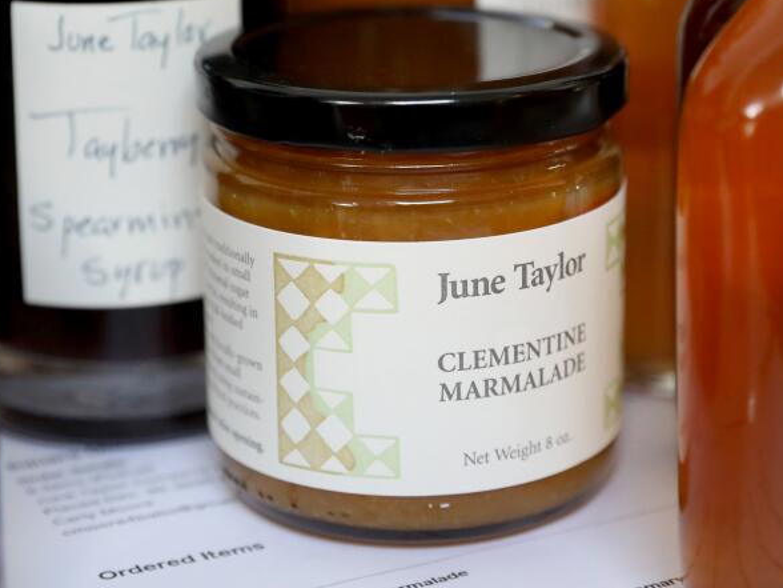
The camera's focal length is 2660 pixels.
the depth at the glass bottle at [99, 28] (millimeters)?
509 millimeters
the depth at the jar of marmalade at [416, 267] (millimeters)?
464 millimeters
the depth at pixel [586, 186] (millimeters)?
482 millimeters
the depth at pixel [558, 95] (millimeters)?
470 millimeters
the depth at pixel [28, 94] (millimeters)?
513 millimeters
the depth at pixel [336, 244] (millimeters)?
465 millimeters
